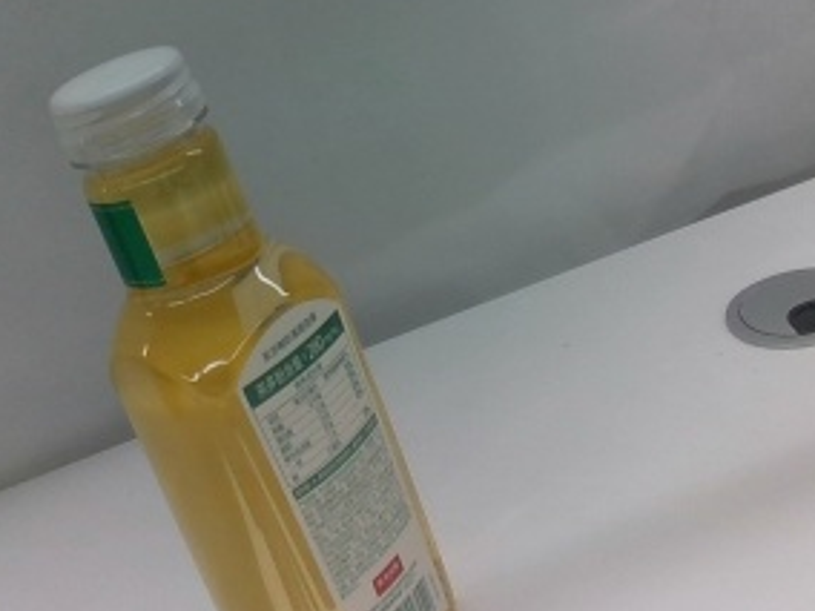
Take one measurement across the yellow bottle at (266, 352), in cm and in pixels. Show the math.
Real size ≈ 6.7 cm
Edge pixels: (127, 411), (350, 318)
Size in pixels = √((350 - 127)² + (411 - 318)²) = 242 px
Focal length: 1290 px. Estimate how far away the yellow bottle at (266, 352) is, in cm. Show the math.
Distance from the camera = focal length · real size / size in pixels = 1290 · 6.7 / 242 = 35.7 cm
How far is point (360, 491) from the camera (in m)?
0.37
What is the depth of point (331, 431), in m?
0.36
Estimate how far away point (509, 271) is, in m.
0.63
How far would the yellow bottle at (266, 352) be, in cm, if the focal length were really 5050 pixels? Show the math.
Distance from the camera = focal length · real size / size in pixels = 5050 · 6.7 / 242 = 139.8 cm
